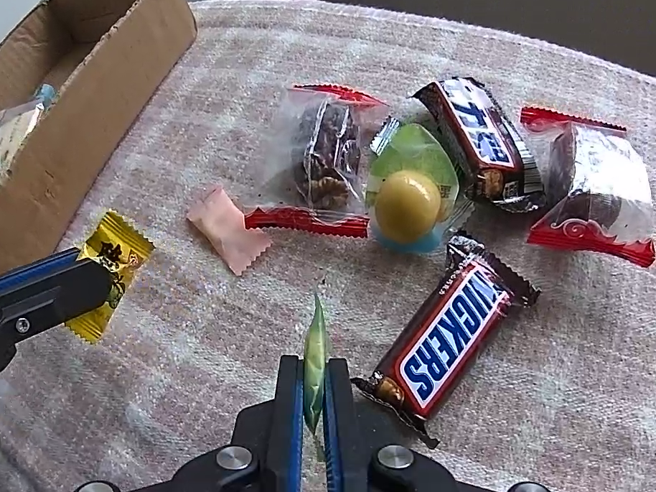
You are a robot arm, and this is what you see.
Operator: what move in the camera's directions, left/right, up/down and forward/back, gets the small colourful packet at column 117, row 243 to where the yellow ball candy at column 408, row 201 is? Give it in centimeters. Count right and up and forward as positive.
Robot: [11.1, 1.6, 0.6]
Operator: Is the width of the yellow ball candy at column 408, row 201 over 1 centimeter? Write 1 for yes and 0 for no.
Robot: 1
